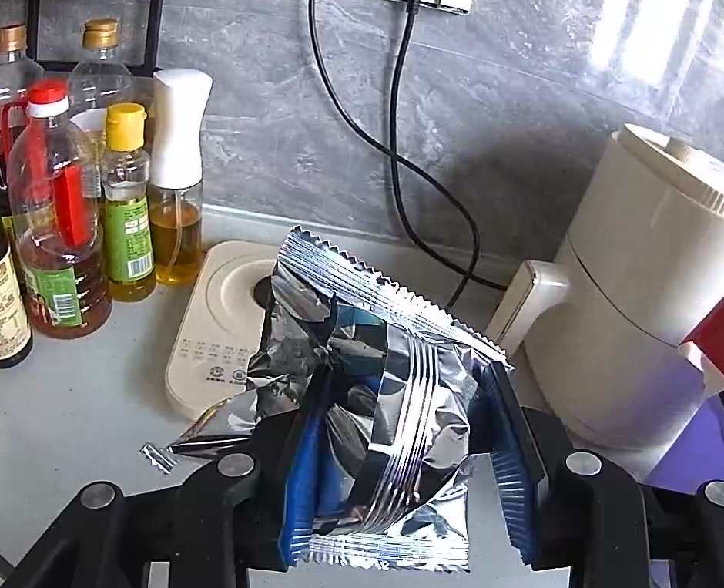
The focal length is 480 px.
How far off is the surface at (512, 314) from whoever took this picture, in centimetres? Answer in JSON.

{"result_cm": 37.9}

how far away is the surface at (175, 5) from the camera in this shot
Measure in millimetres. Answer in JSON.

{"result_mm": 361}

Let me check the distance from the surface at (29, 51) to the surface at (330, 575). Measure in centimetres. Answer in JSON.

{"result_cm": 54.2}

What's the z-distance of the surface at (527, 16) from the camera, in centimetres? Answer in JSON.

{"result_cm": 36.6}

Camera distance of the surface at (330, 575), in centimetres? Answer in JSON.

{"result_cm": 26.3}

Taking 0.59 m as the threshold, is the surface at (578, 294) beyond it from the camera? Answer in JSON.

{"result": false}

